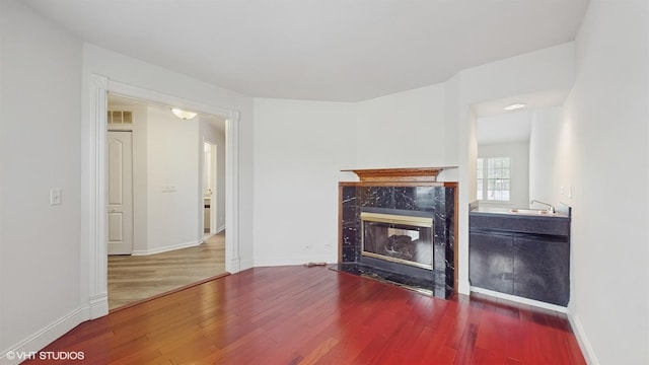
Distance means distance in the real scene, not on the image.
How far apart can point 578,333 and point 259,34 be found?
11.7 ft

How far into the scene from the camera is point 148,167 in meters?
4.41

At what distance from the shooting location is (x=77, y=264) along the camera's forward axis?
222 cm

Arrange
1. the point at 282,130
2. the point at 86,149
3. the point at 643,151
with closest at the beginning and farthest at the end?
the point at 643,151 < the point at 86,149 < the point at 282,130

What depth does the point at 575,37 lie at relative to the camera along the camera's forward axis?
2191 millimetres

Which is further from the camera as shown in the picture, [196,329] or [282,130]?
[282,130]

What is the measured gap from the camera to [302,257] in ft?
12.8

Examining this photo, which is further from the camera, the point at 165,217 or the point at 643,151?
the point at 165,217

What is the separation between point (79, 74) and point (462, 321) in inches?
159

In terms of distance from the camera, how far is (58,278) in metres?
2.05

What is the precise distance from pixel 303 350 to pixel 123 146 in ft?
14.6

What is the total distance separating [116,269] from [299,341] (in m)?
3.18

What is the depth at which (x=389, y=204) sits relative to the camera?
3.56 metres

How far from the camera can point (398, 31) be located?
6.95ft

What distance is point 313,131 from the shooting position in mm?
3932

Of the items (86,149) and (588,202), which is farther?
(86,149)

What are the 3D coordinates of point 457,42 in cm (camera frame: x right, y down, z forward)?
(119, -125, 228)

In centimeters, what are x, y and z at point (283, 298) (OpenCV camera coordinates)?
(-44, 125, 275)

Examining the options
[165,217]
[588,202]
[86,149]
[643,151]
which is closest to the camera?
[643,151]

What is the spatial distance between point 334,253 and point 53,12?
3802 millimetres

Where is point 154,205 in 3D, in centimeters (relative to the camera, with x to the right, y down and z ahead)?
(-299, 40, 449)

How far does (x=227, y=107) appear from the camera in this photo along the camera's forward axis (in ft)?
11.3

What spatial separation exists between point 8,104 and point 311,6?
7.04ft
